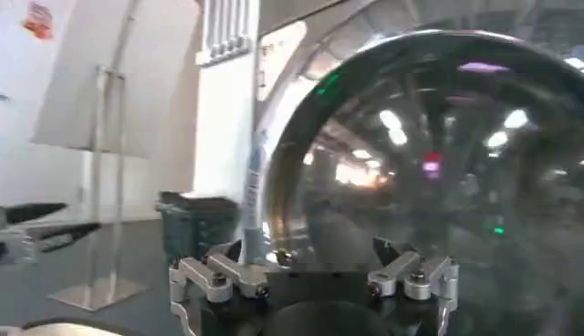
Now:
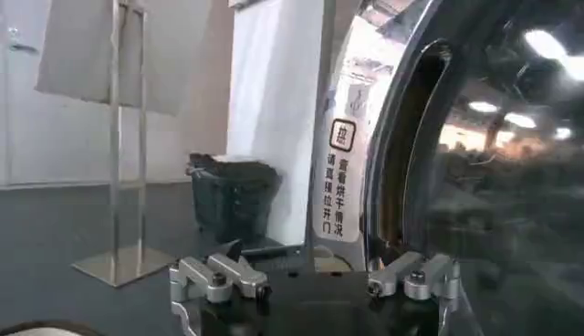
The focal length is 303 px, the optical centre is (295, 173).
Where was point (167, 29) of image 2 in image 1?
[144, 88]
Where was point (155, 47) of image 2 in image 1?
[134, 102]
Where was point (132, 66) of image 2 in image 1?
[114, 118]
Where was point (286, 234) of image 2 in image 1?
hidden
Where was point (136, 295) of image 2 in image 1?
[112, 318]
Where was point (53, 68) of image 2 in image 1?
[46, 123]
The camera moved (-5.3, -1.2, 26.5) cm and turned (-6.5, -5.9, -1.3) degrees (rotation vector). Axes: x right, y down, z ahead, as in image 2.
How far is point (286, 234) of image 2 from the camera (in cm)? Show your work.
Match in image 1: hidden, so can't triangulate
Depth by eye ≈ 154.6 cm
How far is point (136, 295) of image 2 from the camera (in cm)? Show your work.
Match in image 1: (112, 318)
Lens distortion: small
Without the rotation = (112, 318) rotated by (6.5, 5.9, 1.3) degrees = (156, 268)
Shift in y = 268 - 295 = -27 px
Pixels from centre = 268 - 173 = 95 px
Depth = (focal length * move down - pixels from centre * move ahead) / shift = (303 * (-1.2) - 95 * 26.5) / (-27) = (-363.6 - 2517.5) / (-27) = -2881.1 / (-27) = 106.7 cm
